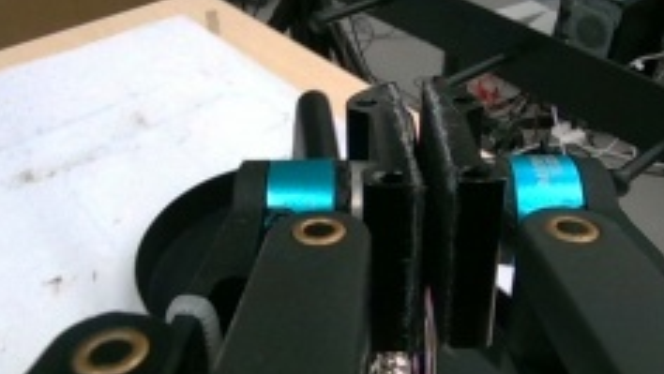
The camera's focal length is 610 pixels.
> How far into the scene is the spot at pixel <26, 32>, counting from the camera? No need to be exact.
187 cm.
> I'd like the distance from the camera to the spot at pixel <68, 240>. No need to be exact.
42 cm.
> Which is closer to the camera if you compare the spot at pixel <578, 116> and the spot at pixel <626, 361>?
The spot at pixel <626, 361>.
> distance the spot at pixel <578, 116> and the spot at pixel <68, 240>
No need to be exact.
34 cm.
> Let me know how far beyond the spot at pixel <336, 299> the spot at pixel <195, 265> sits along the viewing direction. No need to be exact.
33 cm.
